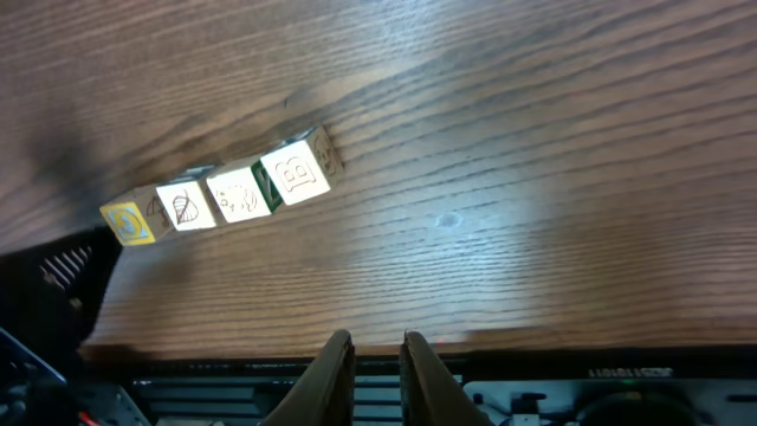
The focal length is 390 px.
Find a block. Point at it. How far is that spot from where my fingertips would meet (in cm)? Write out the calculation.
Where the fingertips would meet: at (374, 352), depth ≈ 9.5 cm
Block: at (303, 166), depth ≈ 20.1 cm
Forward = object depth − fingertip depth = 20.1 − 9.5 = 10.6 cm
Right of the fingertips ≈ -3.7 cm
Down from the fingertips ≈ -5.8 cm
Straight-line distance = √(forward² + right² + down²) = √(10.6² + (-3.7)² + (-5.8)²) = 12.6 cm
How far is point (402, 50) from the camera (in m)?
0.193
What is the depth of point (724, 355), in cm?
22.5
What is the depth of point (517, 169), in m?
0.210
